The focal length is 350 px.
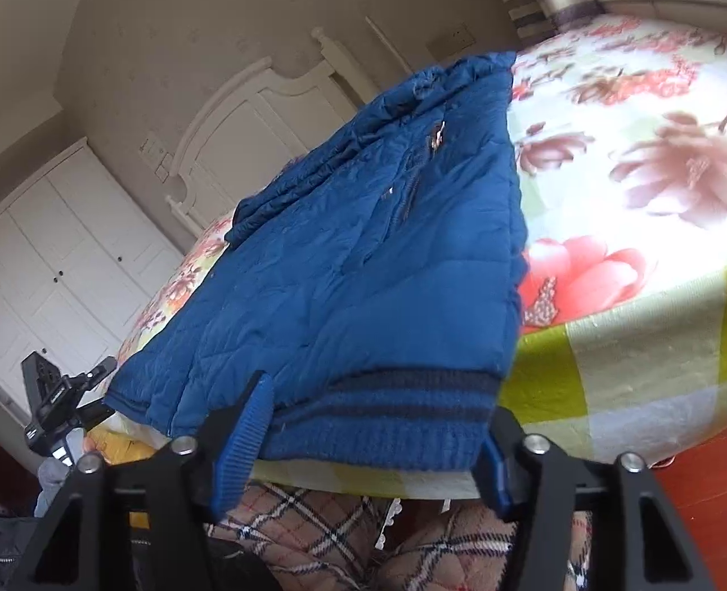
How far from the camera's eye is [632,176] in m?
0.114

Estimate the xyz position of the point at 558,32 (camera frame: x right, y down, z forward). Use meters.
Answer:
(0.340, -0.452, 0.401)

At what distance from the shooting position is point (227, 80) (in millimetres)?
1314

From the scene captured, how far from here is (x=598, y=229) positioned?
4.36 inches

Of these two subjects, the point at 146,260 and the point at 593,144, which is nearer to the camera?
the point at 593,144

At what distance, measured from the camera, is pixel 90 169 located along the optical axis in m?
1.768

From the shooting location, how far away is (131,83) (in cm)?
141.1

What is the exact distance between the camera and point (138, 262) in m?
1.982

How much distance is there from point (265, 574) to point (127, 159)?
2.509m

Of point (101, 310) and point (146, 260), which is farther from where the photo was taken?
point (146, 260)

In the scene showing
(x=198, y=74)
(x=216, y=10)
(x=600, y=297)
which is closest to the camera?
(x=600, y=297)

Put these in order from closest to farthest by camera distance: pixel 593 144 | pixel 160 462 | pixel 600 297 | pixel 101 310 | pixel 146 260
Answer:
pixel 160 462 < pixel 600 297 < pixel 593 144 < pixel 101 310 < pixel 146 260

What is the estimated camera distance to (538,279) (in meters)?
0.116

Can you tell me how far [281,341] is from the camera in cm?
16.8

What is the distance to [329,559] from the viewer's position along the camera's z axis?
27.9 centimetres

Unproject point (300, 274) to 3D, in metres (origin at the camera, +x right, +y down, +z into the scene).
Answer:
(-0.038, -0.012, 0.209)

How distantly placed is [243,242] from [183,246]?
7.063ft

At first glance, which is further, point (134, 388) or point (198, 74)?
point (198, 74)

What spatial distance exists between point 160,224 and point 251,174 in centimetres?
106.8

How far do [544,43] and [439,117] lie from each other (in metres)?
0.360

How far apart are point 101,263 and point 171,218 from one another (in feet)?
1.972

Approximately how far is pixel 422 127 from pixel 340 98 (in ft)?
3.795

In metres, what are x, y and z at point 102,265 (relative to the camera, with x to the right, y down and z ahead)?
(-1.675, -0.183, 1.768)
